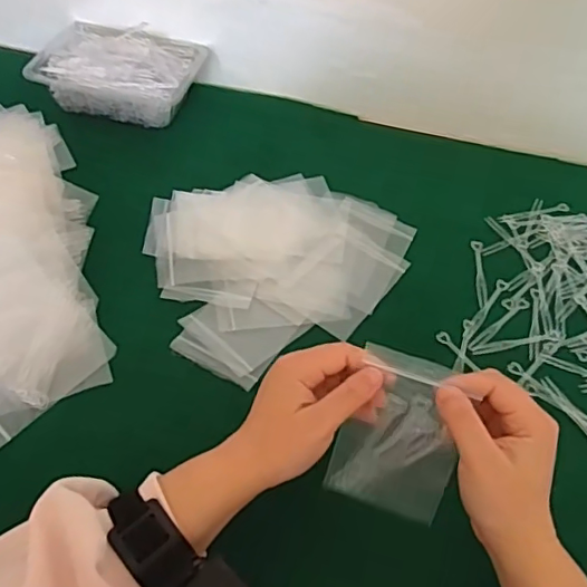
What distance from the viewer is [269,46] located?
27.88 inches

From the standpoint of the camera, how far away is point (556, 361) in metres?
0.548

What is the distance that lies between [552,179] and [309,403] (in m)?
0.456

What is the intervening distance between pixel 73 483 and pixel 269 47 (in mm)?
521

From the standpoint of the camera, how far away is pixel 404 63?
71.1cm

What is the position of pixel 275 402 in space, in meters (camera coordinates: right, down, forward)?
(-0.012, 0.070, 0.404)

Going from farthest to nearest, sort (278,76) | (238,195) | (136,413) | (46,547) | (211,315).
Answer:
(278,76)
(238,195)
(211,315)
(136,413)
(46,547)

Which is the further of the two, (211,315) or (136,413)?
(211,315)

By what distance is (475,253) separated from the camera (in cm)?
62.4

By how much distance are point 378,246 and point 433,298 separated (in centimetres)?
7.7

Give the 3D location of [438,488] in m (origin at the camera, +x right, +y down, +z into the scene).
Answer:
(0.100, 0.134, 0.432)

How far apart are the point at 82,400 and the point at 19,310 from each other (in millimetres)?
88

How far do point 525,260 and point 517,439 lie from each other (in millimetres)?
281

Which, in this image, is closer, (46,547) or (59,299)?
(46,547)

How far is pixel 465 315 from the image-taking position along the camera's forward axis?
22.60 inches

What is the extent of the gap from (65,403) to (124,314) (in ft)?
0.301

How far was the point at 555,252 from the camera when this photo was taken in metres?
0.628

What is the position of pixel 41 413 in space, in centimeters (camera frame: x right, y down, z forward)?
(-19.5, 9.3, 48.5)

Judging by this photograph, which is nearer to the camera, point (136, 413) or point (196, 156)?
point (136, 413)

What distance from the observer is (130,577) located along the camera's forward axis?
364mm

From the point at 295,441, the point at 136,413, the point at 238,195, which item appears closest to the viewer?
the point at 295,441

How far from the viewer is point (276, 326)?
0.549 metres

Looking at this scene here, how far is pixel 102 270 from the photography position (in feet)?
1.854
